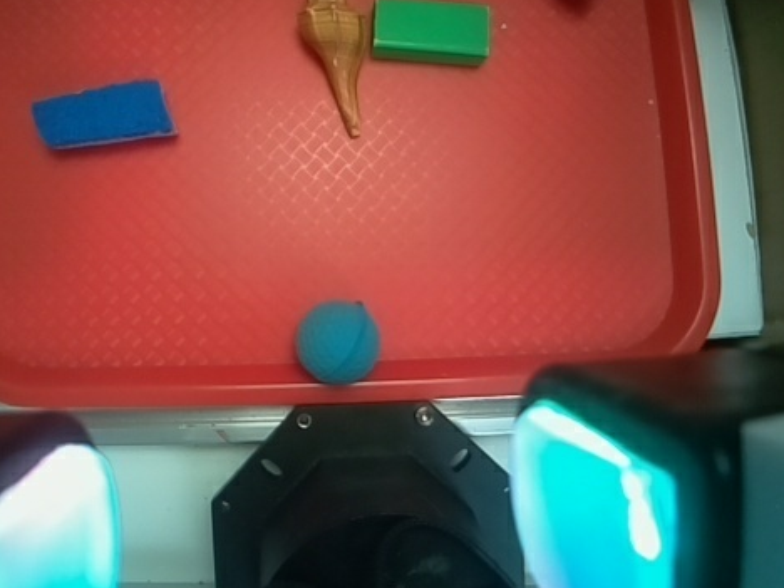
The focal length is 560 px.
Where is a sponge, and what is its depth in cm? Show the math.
Position in the image: (106, 116)
Endpoints: (35, 124), (168, 107)
Size in pixels = sqrt((168 - 35)^2 + (124 - 107)^2) = 134 px
Real size ≈ 6.8 cm
Distance from the camera = focal length * real size / size in pixels = 560 * 6.8 / 134 = 28.4 cm
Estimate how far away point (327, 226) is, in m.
0.29
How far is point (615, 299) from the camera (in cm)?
28.7
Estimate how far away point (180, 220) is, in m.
0.29
